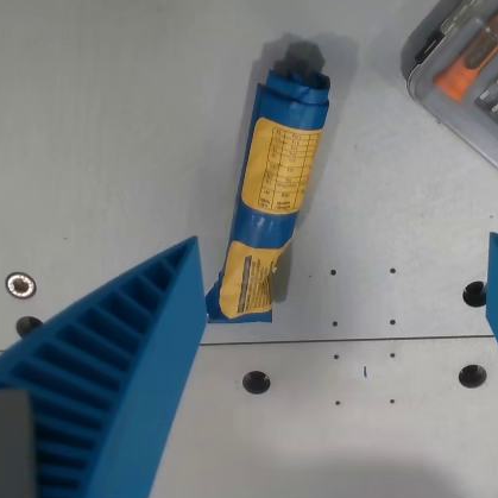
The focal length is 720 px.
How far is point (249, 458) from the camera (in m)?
0.50
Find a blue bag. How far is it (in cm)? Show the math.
Pixel: (273, 184)
Edge pixels: (238, 320), (301, 64)
Size in the image = √((301 − 238)² + (320 − 64)²) = 264 px
Actual size ≈ 14.9 cm
Distance from the camera = focal length × actual size ÷ size in the image = 720 × 14.9 ÷ 264 = 40.6 cm
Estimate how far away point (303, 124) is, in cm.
36.0
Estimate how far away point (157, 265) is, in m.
0.14
